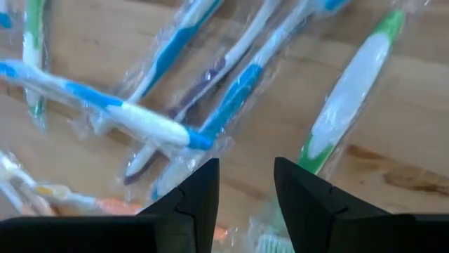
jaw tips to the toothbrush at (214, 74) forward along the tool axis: 3.4 centimetres
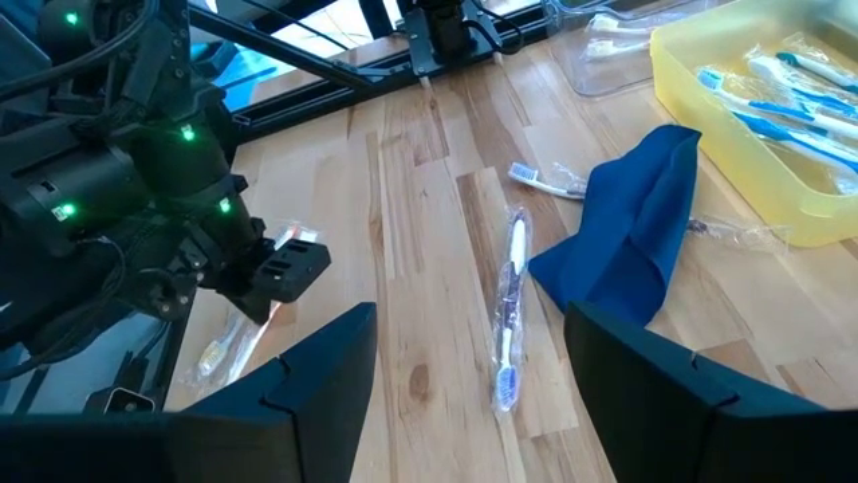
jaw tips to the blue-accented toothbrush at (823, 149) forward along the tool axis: 24.4 centimetres
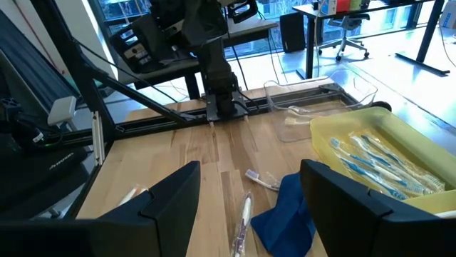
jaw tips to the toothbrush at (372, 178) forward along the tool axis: 27.1 centimetres
